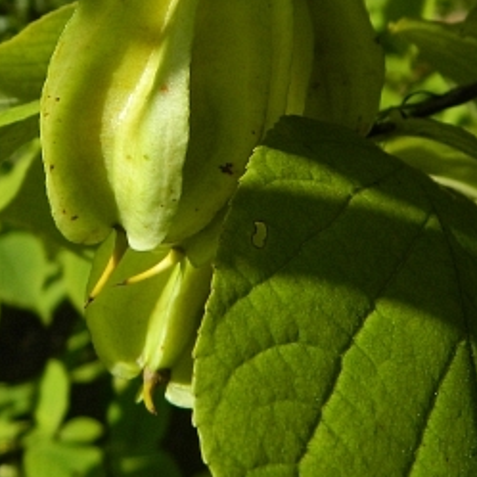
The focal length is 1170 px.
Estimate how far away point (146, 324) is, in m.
0.153
